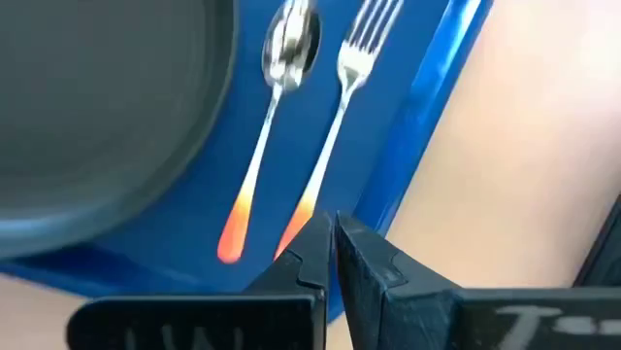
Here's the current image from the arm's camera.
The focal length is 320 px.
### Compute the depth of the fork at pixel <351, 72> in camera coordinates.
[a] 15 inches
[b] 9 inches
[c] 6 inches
b

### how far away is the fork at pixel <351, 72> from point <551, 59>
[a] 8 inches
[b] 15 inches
a

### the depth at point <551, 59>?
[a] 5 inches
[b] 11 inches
b

